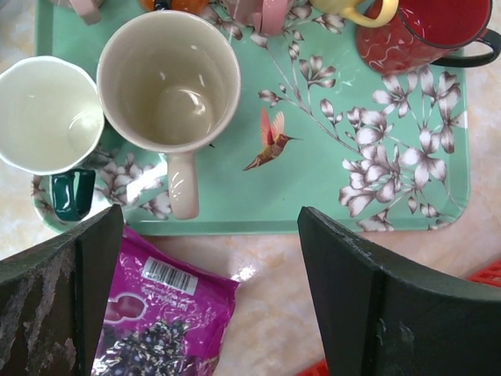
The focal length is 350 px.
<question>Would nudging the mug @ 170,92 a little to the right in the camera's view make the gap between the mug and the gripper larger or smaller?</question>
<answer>Smaller</answer>
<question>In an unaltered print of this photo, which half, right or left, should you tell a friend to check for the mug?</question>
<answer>Left</answer>
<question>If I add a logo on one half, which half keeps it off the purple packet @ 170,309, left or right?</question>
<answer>Right</answer>
